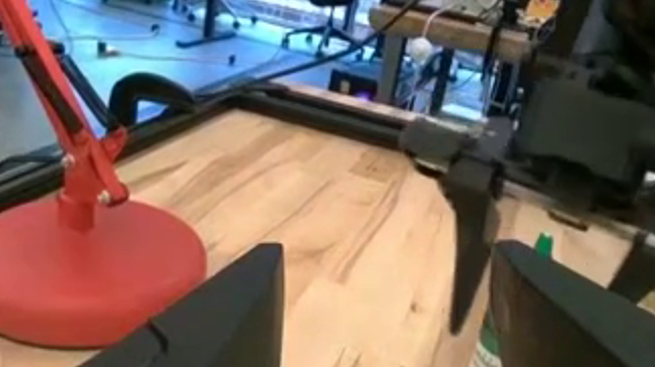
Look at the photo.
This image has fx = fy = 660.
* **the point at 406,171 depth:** 71.4 cm
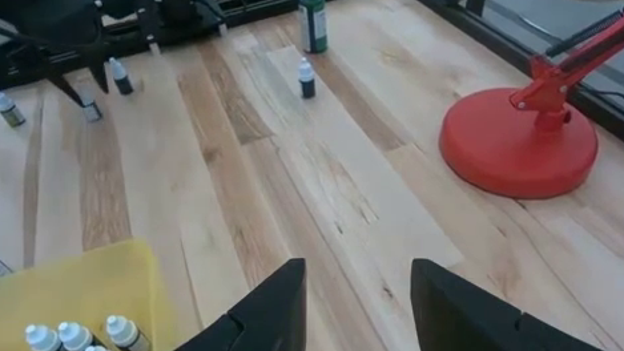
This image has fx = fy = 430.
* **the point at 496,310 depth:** 7.4 cm
